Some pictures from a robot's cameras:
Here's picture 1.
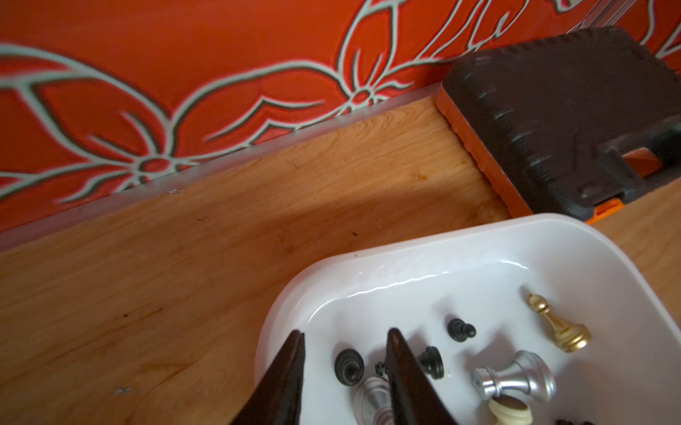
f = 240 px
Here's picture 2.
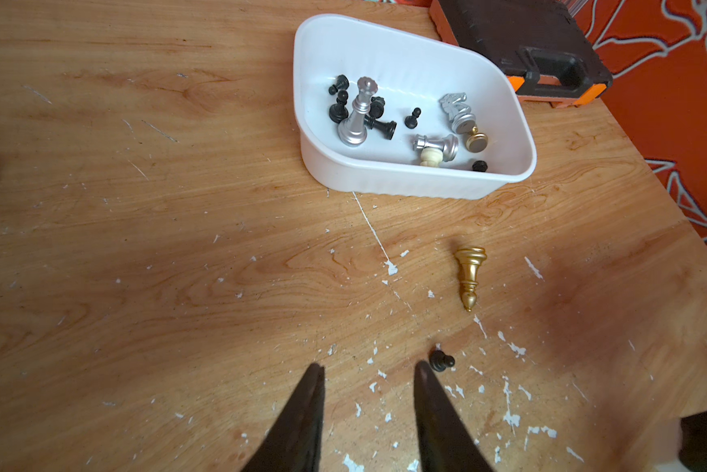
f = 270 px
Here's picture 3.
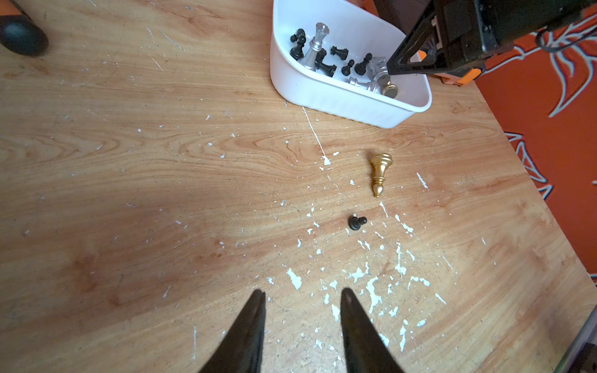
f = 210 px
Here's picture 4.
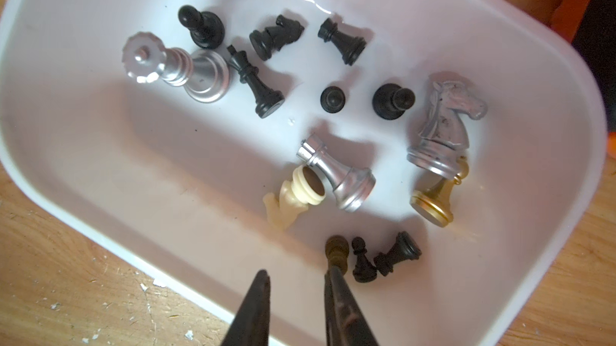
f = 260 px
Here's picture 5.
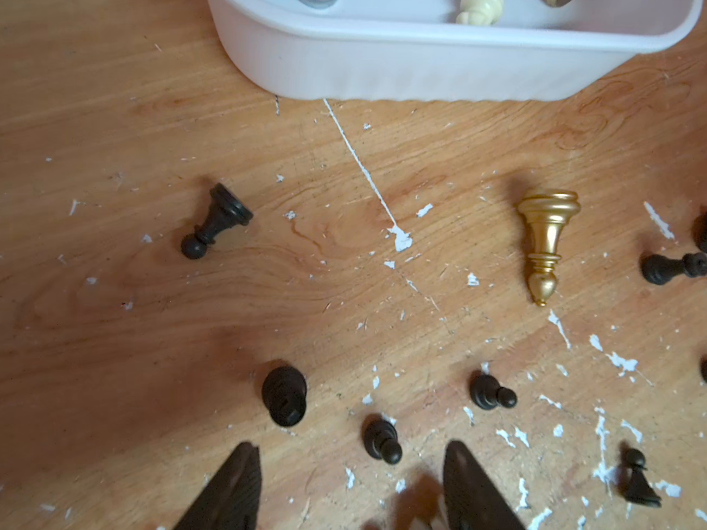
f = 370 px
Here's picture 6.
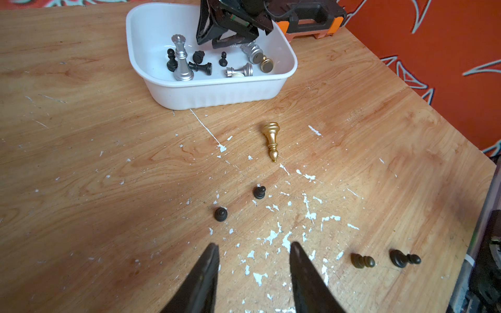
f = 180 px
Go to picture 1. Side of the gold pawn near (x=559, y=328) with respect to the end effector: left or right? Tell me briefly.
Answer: Looks like right.
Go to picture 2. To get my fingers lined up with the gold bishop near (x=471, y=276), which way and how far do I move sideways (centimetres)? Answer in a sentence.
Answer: It comes to 9.9 cm right.
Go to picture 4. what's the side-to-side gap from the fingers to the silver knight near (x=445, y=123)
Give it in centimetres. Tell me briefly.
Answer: For the silver knight near (x=445, y=123): 8.2 cm right.
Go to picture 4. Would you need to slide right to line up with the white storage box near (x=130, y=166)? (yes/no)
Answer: No.
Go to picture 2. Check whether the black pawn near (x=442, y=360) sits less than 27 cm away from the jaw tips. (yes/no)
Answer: Yes.
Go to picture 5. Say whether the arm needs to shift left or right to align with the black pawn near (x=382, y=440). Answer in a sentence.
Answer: The answer is right.
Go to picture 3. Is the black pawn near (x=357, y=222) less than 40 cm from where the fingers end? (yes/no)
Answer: Yes.
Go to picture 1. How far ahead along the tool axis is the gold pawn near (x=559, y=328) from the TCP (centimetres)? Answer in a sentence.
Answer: It's 6.3 cm.
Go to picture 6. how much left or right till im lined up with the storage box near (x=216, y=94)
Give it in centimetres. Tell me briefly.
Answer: Estimate: 5.4 cm left.
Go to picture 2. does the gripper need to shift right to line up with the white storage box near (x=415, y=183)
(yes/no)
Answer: Yes.
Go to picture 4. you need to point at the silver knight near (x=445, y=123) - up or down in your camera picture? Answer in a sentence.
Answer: Camera frame says up.
